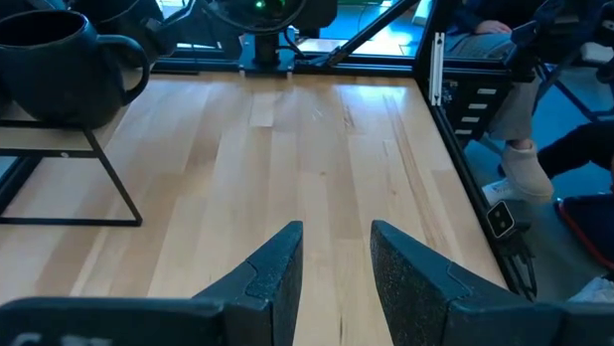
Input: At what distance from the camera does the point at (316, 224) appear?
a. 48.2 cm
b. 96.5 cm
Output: a. 48.2 cm
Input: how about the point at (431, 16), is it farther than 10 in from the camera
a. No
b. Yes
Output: b. Yes
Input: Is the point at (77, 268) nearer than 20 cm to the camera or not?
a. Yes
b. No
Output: b. No
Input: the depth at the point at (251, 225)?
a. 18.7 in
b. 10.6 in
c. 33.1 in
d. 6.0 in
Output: a. 18.7 in
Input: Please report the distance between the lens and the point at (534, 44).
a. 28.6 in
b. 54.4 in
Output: a. 28.6 in
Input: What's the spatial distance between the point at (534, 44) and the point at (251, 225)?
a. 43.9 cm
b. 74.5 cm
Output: b. 74.5 cm
